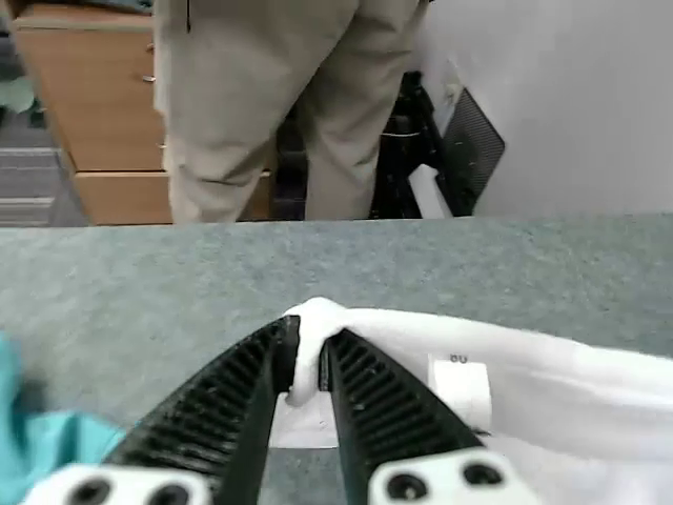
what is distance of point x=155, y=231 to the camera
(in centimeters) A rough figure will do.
53 centimeters
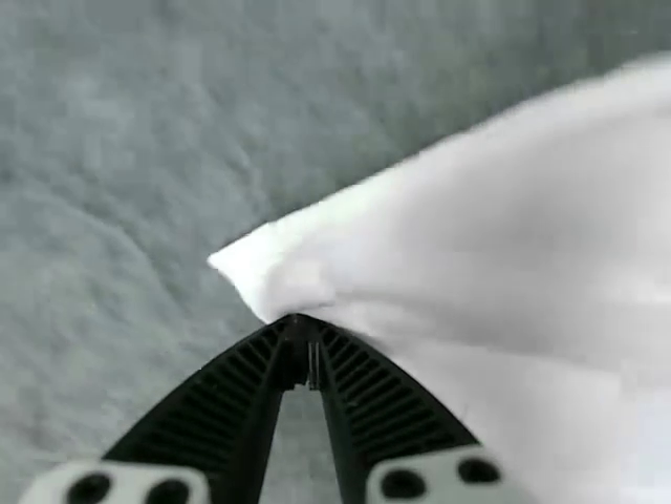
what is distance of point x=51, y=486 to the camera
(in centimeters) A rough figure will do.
7 centimeters
